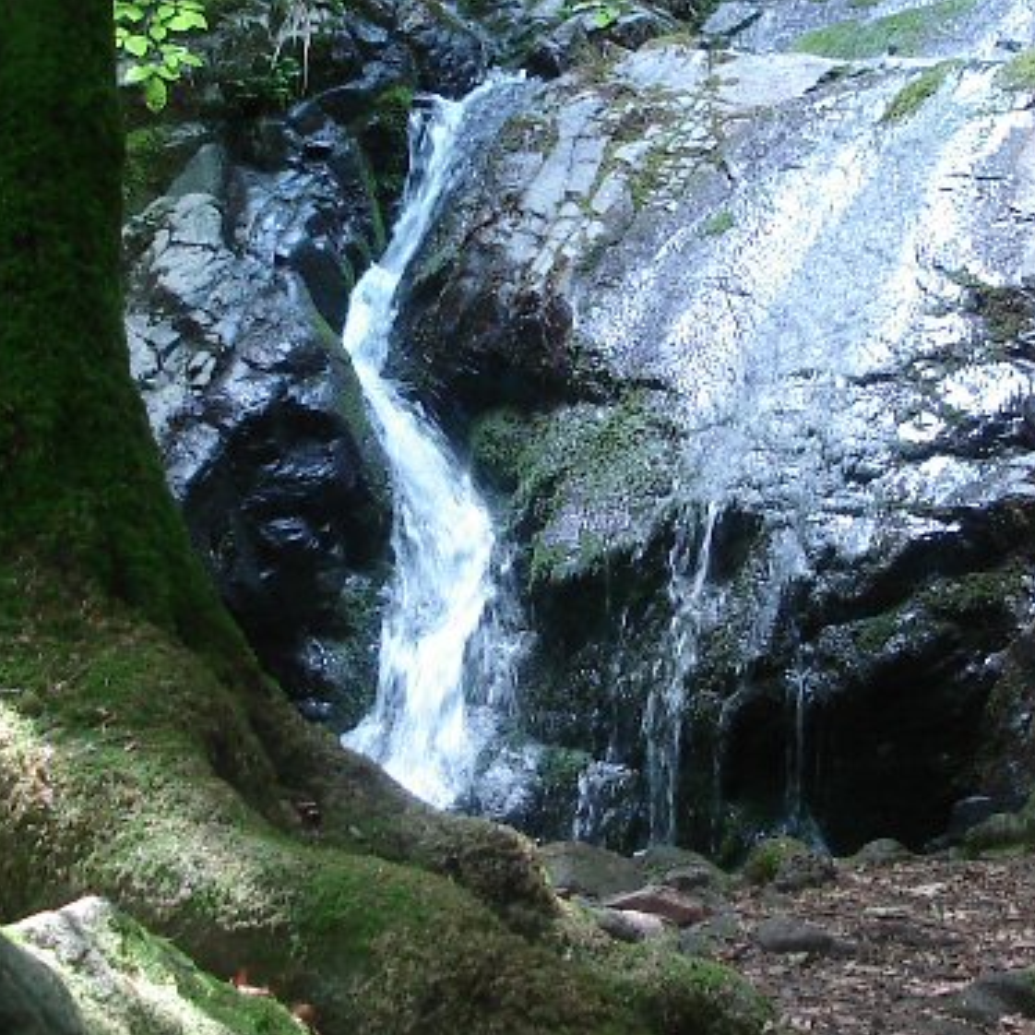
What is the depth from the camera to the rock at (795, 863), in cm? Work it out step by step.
Edges: (746, 859), (836, 874)
True size parallel to the image plane ≈ 35.7 cm
Size in pixels = √((836 - 746)² + (874 - 859)²) = 91 px
Focal length ≈ 1990 px
Depth = focal length × true size / size in pixels = 1990 × 35.7 / 91 = 780.7 cm
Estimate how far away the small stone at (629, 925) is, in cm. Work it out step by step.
Edges: (595, 922), (665, 928)
True size parallel to the image plane ≈ 19.9 cm
Size in pixels = √((665 - 595)² + (928 - 922)²) = 70 px
Depth = focal length × true size / size in pixels = 1990 × 19.9 / 70 = 565.7 cm
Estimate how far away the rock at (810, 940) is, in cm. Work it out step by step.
Edges: (754, 939), (853, 946)
True size parallel to the image plane ≈ 30.5 cm
Size in pixels = √((853 - 754)² + (946 - 939)²) = 99 px
Depth = focal length × true size / size in pixels = 1990 × 30.5 / 99 = 613.1 cm
